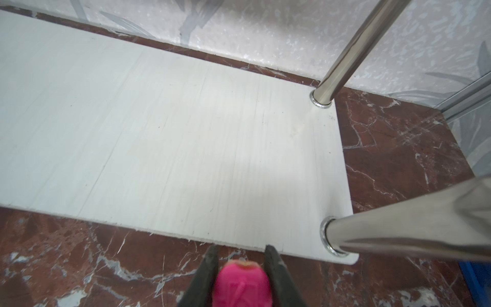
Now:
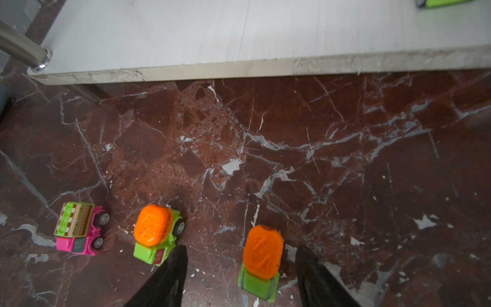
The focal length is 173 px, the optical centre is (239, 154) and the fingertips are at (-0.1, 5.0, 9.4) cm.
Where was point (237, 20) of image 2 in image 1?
[95, 165]
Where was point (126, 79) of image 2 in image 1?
out of view
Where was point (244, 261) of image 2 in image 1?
out of view
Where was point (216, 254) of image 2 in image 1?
out of view
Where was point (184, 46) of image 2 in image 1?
[23, 178]
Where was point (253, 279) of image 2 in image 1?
out of view
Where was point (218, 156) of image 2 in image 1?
[57, 286]
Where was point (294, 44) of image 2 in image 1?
[137, 211]
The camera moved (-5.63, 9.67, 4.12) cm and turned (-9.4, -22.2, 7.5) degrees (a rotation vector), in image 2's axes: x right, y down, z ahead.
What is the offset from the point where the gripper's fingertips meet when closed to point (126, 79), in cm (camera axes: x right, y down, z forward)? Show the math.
Match in image 1: out of view, so can't triangulate
Depth by eye ≈ 17.5 cm
Right of the camera ≈ -11.4 cm
Down from the camera ≈ -7.1 cm
From the fingertips = (right, down, depth) − fingertips = (-11.4, -7.1, 17.5) − (-0.1, 5.0, 9.4) = (-11.3, -12.1, 8.1) cm
Would closing now pinch that exact spot? no
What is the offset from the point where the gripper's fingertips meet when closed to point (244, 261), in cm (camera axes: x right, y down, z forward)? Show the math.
Match in image 1: out of view, so can't triangulate
Depth by eye ≈ 12.1 cm
Right of the camera ≈ 0.4 cm
Down from the camera ≈ 7.0 cm
From the fingertips = (right, down, depth) − fingertips = (0.4, 7.0, 12.1) − (-0.1, 5.0, 9.4) = (0.5, 2.0, 2.7) cm
Would closing now pinch that exact spot? no
